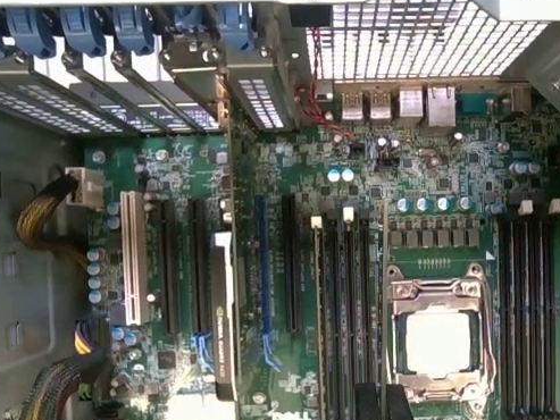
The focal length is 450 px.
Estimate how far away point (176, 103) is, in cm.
23.6
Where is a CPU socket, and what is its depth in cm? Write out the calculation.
Position in the image: (441, 357)
Endpoints: (440, 279), (444, 399)
Size in the image = sqrt((444 - 440)**2 + (399 - 279)**2) = 120 px
Real size ~ 8.1 cm
Distance = focal length * real size / size in the image = 450 * 8.1 / 120 = 30.4 cm
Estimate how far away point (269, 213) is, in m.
0.300
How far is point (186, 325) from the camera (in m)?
0.300
